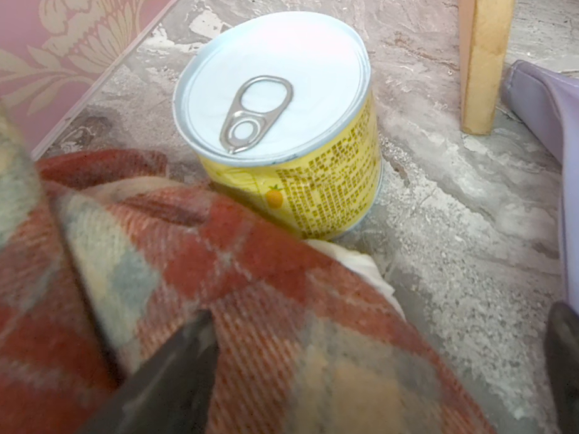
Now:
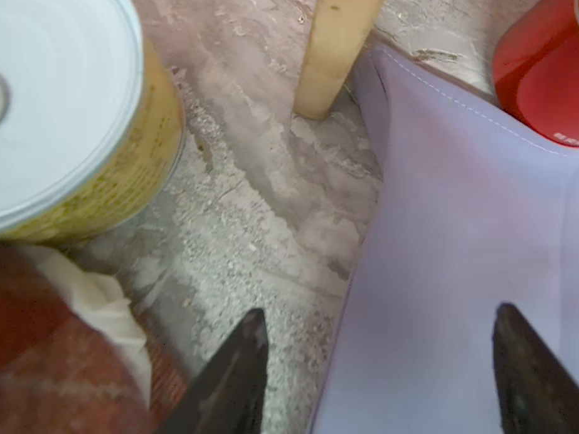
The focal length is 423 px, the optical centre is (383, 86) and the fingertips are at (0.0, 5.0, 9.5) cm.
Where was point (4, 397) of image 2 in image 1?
[313, 287]
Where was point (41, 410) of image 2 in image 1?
[337, 306]
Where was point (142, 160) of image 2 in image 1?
[368, 144]
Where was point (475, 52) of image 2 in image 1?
out of view
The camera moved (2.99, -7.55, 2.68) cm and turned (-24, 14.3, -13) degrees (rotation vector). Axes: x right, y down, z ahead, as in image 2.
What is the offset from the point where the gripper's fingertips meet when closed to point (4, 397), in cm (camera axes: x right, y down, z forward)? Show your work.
Same point in image 1: (313, 287)
Lens distortion: small
Corrected for the turn = (313, 287) rotated by (24, -14.3, 13) degrees = (185, 73)
Disparity in y = 73 - 397 = -324 px
Pixels from centre = 73 - 86 = -13 px
Depth = (focal length * move down - pixels from centre * move ahead) / disparity = (423 * (-7.55) - (-13) * 2.68) / (-324) = (-3193.65 - (-34.84)) / (-324) = -3158.81 / (-324) = 9.7 cm
Right of the camera: about -8.7 cm
Down from the camera: about 6.7 cm
From the fingertips = (right, down, depth) - fingertips = (-8.7, 6.7, 9.7) - (0.0, 5.0, 9.5) = (-8.7, 1.7, 0.2) cm
Between the fingers? no
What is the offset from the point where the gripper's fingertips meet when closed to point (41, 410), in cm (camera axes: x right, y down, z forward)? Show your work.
Same point in image 1: (337, 306)
Lens distortion: small
Corrected for the turn = (337, 306) rotated by (24, -14.3, 13) degrees = (208, 93)
Disparity in y = 93 - 410 = -317 px
Pixels from centre = 93 - 86 = 7 px
Depth = (focal length * move down - pixels from centre * move ahead) / disparity = (423 * (-7.55) - 7 * 2.68) / (-317) = (-3193.65 - 18.76) / (-317) = -3212.41 / (-317) = 10.1 cm
Right of the camera: about -8.2 cm
Down from the camera: about 7.3 cm
From the fingertips = (right, down, depth) - fingertips = (-8.2, 7.3, 10.1) - (0.0, 5.0, 9.5) = (-8.2, 2.3, 0.6) cm
Between the fingers? no
